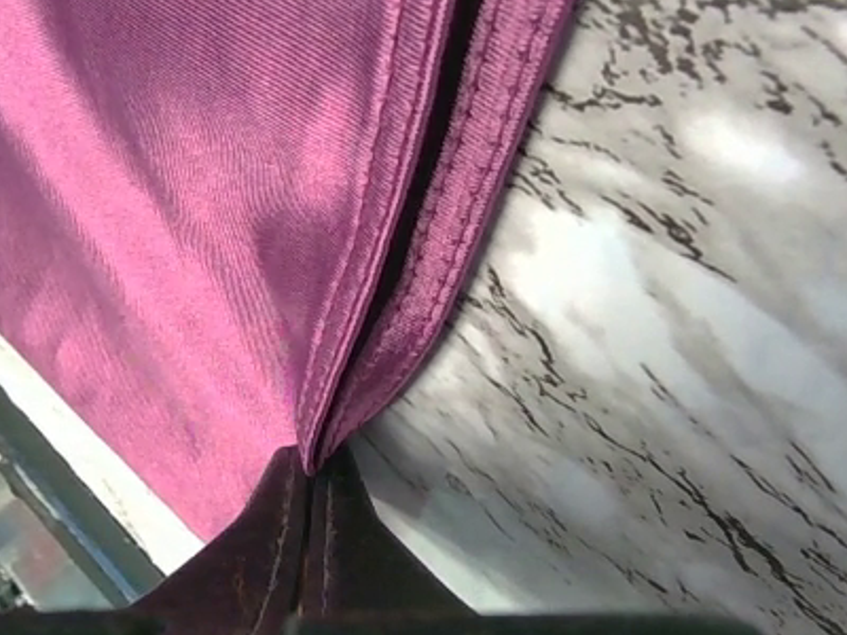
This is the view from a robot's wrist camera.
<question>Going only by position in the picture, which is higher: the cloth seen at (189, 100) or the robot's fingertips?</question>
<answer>The cloth seen at (189, 100)</answer>
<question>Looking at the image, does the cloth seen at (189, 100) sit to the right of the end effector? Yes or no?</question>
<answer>No</answer>
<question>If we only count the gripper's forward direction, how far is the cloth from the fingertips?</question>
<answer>0.015 m</answer>
